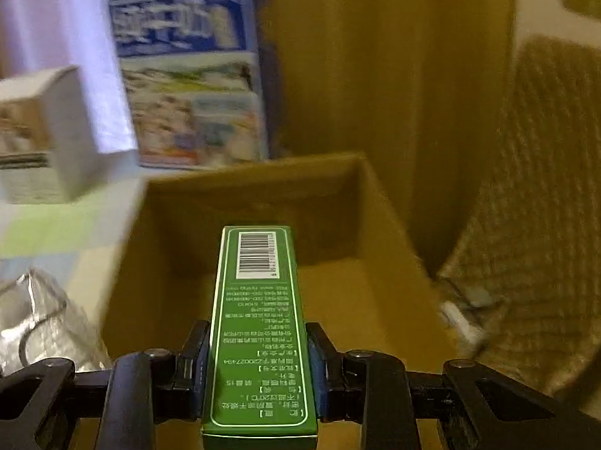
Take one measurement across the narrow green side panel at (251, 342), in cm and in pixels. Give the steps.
Actual size ~ 2.6 cm
Endpoints: (209, 342), (309, 342)
Apparent size = 309 - 209 = 100 px
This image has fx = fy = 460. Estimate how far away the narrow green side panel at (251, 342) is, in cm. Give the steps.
Depth = focal length * actual size / apparent size = 460 * 2.6 / 100 = 12.0 cm
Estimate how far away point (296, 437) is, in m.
0.092
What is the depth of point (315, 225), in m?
0.463
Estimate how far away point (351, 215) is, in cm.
46.0
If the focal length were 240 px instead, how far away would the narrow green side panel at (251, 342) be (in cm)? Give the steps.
Depth = focal length * actual size / apparent size = 240 * 2.6 / 100 = 6.2 cm
